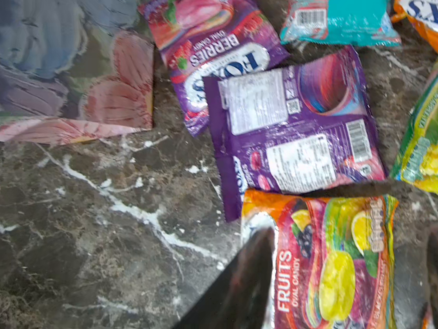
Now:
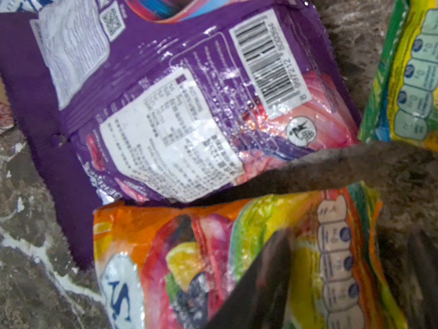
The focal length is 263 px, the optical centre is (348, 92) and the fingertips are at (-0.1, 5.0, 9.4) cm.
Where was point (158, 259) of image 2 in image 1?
[286, 216]
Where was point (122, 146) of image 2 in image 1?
[278, 160]
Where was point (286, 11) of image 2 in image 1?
[366, 120]
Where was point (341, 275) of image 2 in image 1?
[378, 228]
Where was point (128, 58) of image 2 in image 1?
[297, 123]
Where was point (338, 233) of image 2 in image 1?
[378, 212]
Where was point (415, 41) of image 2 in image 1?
[415, 145]
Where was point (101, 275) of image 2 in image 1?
[245, 223]
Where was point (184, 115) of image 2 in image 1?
[317, 153]
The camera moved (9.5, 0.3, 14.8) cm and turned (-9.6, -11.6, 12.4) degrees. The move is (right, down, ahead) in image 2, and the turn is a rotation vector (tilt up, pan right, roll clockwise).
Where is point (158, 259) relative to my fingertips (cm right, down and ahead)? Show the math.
In image 1: (286, 216)
Lens distortion: small
With the camera's turn undone = (286, 216) rotated by (9.6, 11.6, -12.4) degrees = (363, 168)
Disparity in x = 363 - 158 = 205 px
Pixels from centre = 363 - 348 = 15 px
Depth = (focal length * move right - pixels from centre * move ahead) / disparity = (263 * 9.5 - 15 * 14.8) / 205 = (2498.5 - 222) / 205 = 2276.5 / 205 = 11.1 cm
Right of the camera ~ -8.1 cm
Down from the camera ~ 6.6 cm
From the fingertips = (right, down, depth) - fingertips = (-8.1, 6.6, 11.1) - (-0.1, 5.0, 9.4) = (-8.0, 1.6, 1.7) cm
Would the fingertips close on that exact spot? no
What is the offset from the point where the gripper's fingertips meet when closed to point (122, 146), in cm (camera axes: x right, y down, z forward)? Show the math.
In image 1: (278, 160)
Lens distortion: small
With the camera's turn undone = (278, 160) rotated by (9.6, 11.6, -12.4) degrees = (344, 121)
Disparity in x = 344 - 122 = 222 px
Pixels from centre = 344 - 348 = -4 px
Depth = (focal length * move right - pixels from centre * move ahead) / disparity = (263 * 9.5 - (-4) * 14.8) / 222 = (2498.5 - (-59.2)) / 222 = 2557.7 / 222 = 11.5 cm
Right of the camera ~ -9.9 cm
Down from the camera ~ 2.2 cm
From the fingertips = (right, down, depth) - fingertips = (-9.9, 2.2, 11.5) - (-0.1, 5.0, 9.4) = (-9.8, -2.8, 2.1) cm
Would the fingertips close on that exact spot? no
